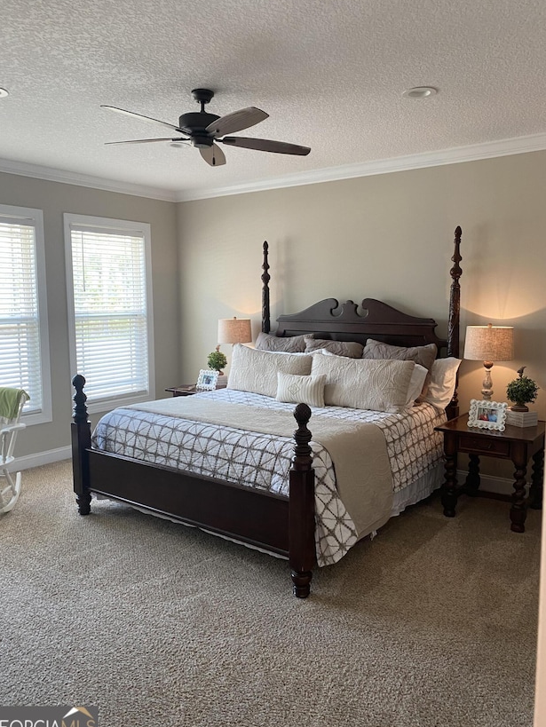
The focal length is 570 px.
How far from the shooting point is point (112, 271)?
561 cm

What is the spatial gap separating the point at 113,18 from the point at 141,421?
2.36m

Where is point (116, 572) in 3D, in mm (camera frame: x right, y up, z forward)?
(-868, -1160, 3137)

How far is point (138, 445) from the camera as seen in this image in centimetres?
373

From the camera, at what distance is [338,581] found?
3014 millimetres

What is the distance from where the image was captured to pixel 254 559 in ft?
10.8

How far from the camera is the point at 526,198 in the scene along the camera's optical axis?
13.3 feet

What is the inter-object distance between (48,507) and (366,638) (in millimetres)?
2572

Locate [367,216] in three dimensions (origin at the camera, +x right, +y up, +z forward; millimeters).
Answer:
(803, 1257, 4842)

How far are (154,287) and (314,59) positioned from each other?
3732 mm

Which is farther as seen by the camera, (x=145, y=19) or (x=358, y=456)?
(x=358, y=456)

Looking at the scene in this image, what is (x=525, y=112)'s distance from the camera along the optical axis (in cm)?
344

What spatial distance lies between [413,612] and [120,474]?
207 cm

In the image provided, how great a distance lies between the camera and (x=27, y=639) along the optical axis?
2.52m

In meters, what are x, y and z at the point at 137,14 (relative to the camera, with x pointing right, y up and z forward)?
(-0.54, 1.38, 2.25)

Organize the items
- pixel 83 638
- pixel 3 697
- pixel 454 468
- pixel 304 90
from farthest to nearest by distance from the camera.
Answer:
pixel 454 468
pixel 304 90
pixel 83 638
pixel 3 697

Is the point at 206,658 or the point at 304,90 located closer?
the point at 206,658

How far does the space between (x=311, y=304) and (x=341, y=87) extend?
2.41 m

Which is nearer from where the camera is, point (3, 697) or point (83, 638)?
point (3, 697)

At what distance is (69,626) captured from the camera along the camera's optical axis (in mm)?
2622

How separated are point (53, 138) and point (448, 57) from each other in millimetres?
2702

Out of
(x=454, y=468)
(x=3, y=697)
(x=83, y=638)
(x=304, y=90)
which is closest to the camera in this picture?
(x=3, y=697)

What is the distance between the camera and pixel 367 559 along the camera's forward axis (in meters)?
3.26
